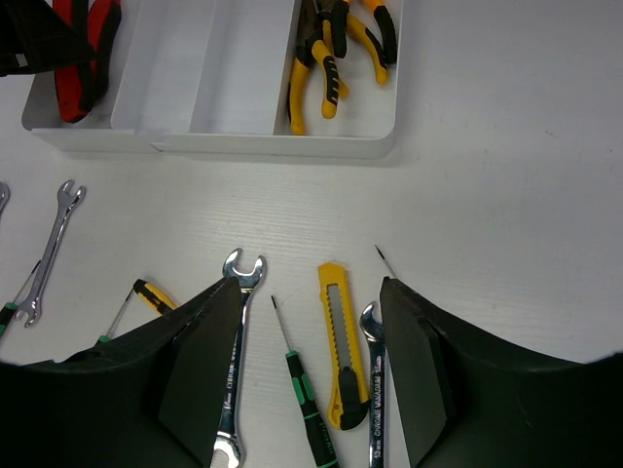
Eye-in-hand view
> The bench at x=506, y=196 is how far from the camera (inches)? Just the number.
12.2
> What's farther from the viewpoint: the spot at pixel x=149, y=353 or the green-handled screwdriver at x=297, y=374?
green-handled screwdriver at x=297, y=374
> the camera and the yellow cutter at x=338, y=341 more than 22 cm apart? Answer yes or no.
yes
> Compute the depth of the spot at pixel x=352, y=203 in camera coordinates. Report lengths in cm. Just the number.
33.3
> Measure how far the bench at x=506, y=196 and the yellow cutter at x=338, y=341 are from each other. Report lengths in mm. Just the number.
180
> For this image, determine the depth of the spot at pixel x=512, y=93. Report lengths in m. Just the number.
0.329
